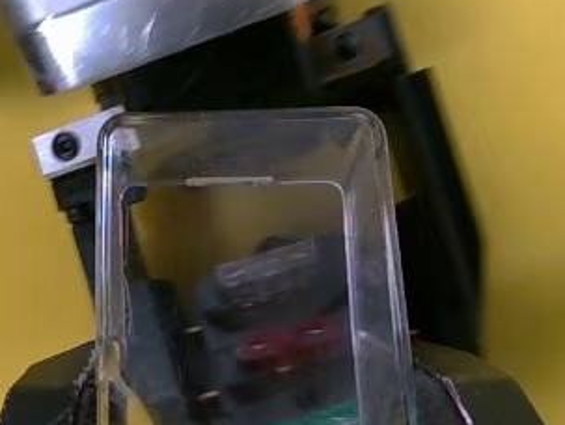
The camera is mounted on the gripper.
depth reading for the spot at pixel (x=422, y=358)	9 cm.
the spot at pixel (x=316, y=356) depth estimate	10 cm.
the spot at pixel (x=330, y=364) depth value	10 cm.
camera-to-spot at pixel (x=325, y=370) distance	10 cm.
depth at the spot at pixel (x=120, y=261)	10 cm.
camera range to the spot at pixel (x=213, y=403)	10 cm.
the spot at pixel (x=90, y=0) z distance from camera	10 cm.
